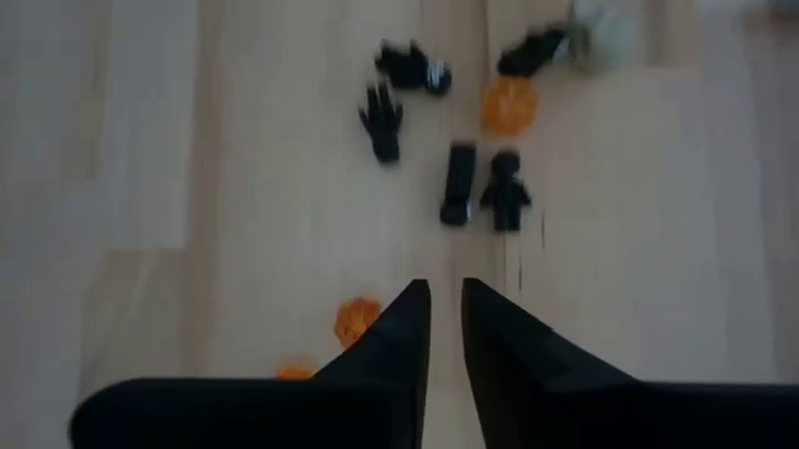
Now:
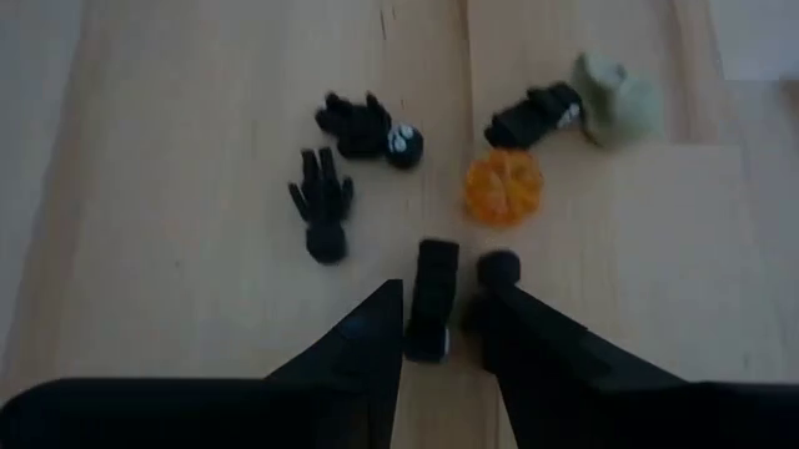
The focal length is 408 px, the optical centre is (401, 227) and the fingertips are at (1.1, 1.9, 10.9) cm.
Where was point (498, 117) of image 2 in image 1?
[505, 53]
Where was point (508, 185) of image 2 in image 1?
[512, 104]
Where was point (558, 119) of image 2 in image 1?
[552, 52]
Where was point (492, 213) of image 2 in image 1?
[500, 125]
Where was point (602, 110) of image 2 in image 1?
[585, 44]
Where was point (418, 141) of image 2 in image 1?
[448, 75]
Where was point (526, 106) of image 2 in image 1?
[525, 44]
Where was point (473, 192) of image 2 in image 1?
[487, 110]
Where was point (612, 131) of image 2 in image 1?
[592, 60]
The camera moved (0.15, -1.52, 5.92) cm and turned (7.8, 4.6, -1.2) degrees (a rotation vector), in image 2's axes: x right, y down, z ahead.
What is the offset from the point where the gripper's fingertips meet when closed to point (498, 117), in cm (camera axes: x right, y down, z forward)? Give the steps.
Match in image 1: (505, 53)
Lens distortion: small
With the camera's turn undone = (505, 53) rotated by (-7.8, -4.6, 1.2) degrees = (470, 119)
Parallax in x = 470 - 498 = -28 px
Pixels from centre = 470 - 401 = 69 px
Depth = (focal length * move right - pixels from centre * move ahead) / parallax = (408 * 0.15 - 69 * 5.92) / (-28) = (61.2 - 408.48) / (-28) = -347.28 / (-28) = 12.4 cm
Right of the camera = (x - centre x) * depth / focal length = (498 - 401) * 12.4 / 408 = 2.9 cm
Down from the camera = (y - centre y) * depth / focal length = (117 - 227) * 12.4 / 408 = -3.3 cm
From the fingertips = (right, down, depth) - fingertips = (2.9, -3.3, 12.4) - (1.1, 1.9, 10.9) = (1.8, -5.2, 1.5) cm
Would the fingertips close on that exact spot? no
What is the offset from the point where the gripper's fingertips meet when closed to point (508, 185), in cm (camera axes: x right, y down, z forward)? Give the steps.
Match in image 1: (512, 104)
Lens distortion: small
With the camera's turn undone = (512, 104) rotated by (-7.8, -4.6, 1.2) degrees = (477, 166)
Parallax in x = 477 - 508 = -31 px
Pixels from centre = 477 - 401 = 76 px
Depth = (focal length * move right - pixels from centre * move ahead) / parallax = (408 * 0.15 - 76 * 5.92) / (-31) = (61.2 - 449.92) / (-31) = -388.72 / (-31) = 12.5 cm
Right of the camera = (x - centre x) * depth / focal length = (508 - 401) * 12.5 / 408 = 3.3 cm
Down from the camera = (y - centre y) * depth / focal length = (185 - 227) * 12.5 / 408 = -1.3 cm
From the fingertips = (right, down, depth) - fingertips = (3.3, -1.3, 12.5) - (1.1, 1.9, 10.9) = (2.2, -3.2, 1.6) cm
Would the fingertips close on that exact spot? no
